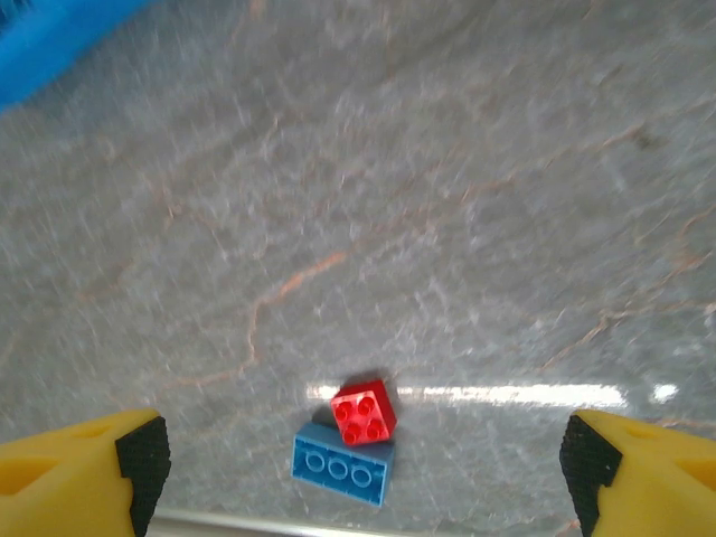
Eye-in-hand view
[INFO] farther from viewpoint pixel (448, 203) vs pixel (44, 412): pixel (44, 412)
[INFO] pixel (499, 104) observed depth (inches): 9.3
[INFO] point-to-point distance the blue lego at (341, 468)–pixel (499, 104) (inches): 9.6
[INFO] the blue lego at (341, 468) depth estimate (inches): 11.3
[INFO] 3D dist pixel (366, 414) to pixel (571, 171) (inches): 7.2
